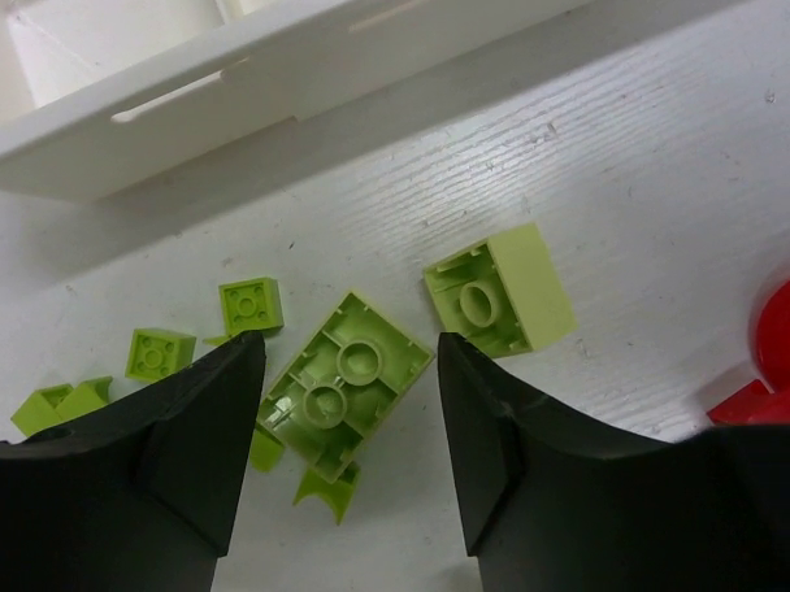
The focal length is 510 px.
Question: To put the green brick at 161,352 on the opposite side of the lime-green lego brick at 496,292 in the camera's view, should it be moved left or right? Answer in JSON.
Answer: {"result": "right"}

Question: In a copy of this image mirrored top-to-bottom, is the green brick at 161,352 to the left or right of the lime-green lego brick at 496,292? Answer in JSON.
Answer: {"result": "left"}

